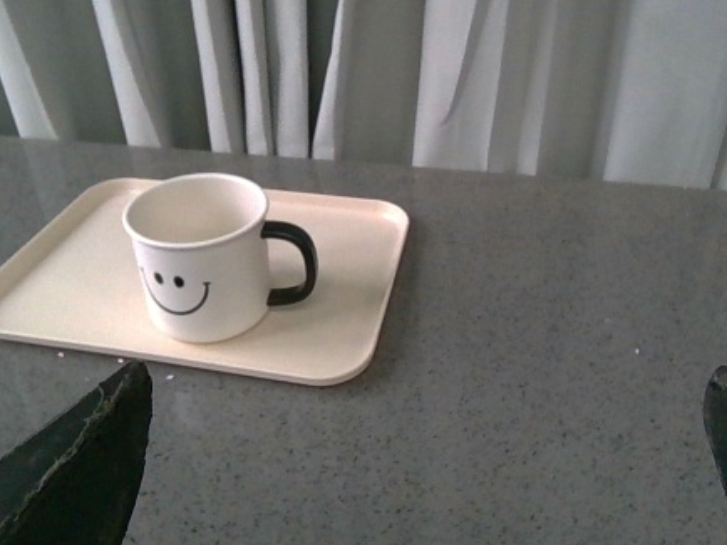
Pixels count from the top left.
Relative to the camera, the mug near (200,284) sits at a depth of 42.5 centimeters.
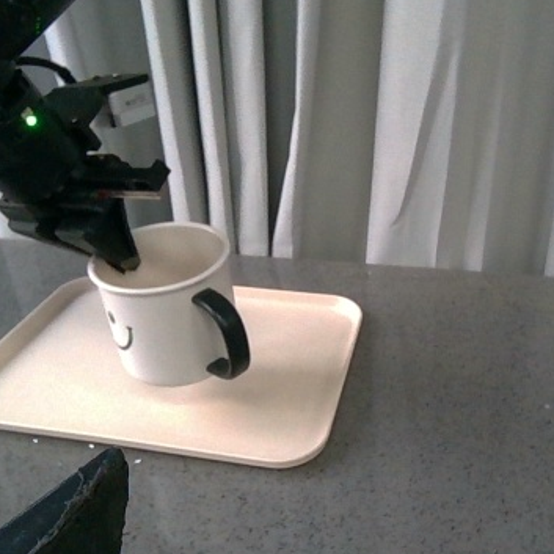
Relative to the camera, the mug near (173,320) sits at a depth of 40.4 centimeters.
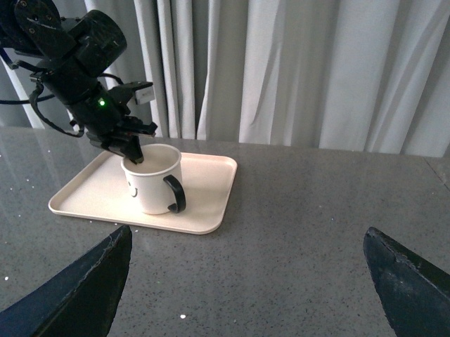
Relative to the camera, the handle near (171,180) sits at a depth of 42.3 centimeters.
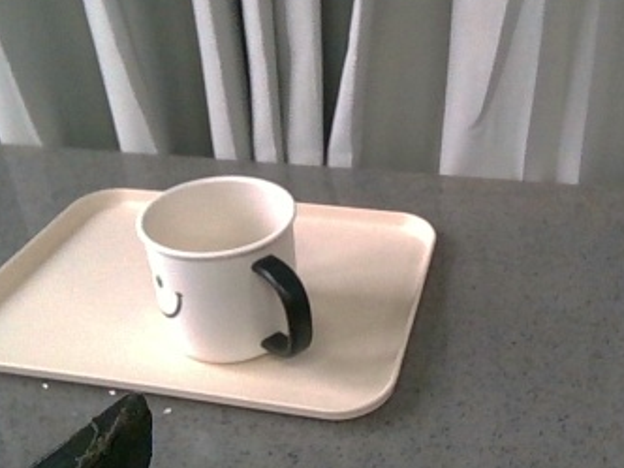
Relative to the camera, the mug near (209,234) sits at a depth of 49.2 centimeters.
